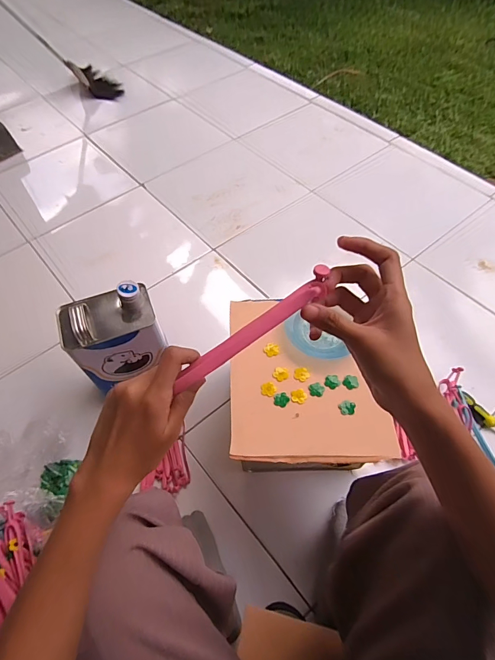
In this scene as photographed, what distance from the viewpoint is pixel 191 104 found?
4.968 ft

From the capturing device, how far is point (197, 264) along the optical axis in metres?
1.030

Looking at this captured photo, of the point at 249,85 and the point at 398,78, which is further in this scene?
the point at 398,78

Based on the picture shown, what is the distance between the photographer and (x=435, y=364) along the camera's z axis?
226.5cm

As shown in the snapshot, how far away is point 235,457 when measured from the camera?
49.3 cm

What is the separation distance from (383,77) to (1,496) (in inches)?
90.03

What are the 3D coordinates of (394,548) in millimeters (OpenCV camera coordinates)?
(146, 218, 346)

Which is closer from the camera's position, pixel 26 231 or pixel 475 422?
pixel 475 422

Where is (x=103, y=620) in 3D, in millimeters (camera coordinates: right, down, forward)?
(-117, 236, 273)

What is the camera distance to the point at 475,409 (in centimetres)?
74.2

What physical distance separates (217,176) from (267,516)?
103.1cm

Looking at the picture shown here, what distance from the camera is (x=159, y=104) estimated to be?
1515 mm

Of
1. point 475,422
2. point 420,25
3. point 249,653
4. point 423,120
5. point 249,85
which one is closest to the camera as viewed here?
point 249,653

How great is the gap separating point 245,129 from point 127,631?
5.156ft

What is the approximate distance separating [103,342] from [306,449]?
38.9cm

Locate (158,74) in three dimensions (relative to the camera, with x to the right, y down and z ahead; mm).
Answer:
(-370, -1041, 1588)

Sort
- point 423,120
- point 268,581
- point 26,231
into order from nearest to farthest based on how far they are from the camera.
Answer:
point 268,581 < point 26,231 < point 423,120

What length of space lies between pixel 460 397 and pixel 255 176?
0.892m

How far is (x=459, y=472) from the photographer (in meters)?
0.264

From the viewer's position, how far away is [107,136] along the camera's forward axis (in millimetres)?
1494

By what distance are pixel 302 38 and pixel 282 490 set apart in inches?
93.52

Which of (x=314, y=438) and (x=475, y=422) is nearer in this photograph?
(x=314, y=438)

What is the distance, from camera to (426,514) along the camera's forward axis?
1.073 ft
